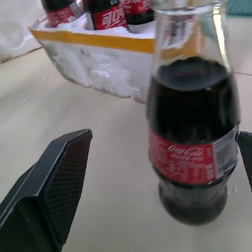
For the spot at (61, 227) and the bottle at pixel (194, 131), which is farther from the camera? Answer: The bottle at pixel (194, 131)
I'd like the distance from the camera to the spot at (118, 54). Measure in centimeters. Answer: 24.3 cm
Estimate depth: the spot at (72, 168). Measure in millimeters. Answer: 76 mm
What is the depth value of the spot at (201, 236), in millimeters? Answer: 163 mm
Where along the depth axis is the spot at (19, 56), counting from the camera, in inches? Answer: 20.8 in
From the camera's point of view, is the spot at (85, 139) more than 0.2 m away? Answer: Nope
